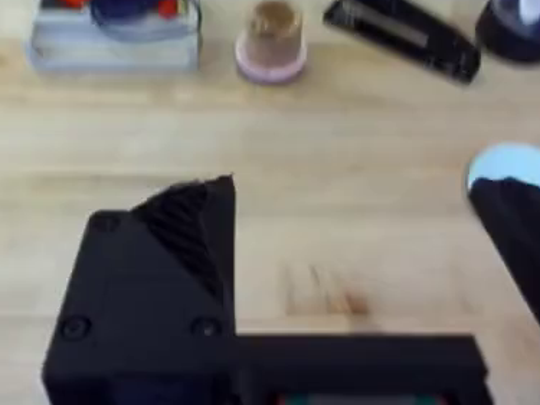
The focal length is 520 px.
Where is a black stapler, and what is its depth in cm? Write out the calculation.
Position in the image: (372, 10)
Edge pixels: (396, 52), (416, 6)
Size in the image = √((416 - 396)² + (52 - 6)²) = 50 px
True size ≈ 5.5 cm
Distance from the camera = focal length × true size / size in the image = 520 × 5.5 / 50 = 57.2 cm
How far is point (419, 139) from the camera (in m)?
0.544
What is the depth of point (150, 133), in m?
0.541
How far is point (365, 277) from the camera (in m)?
0.465
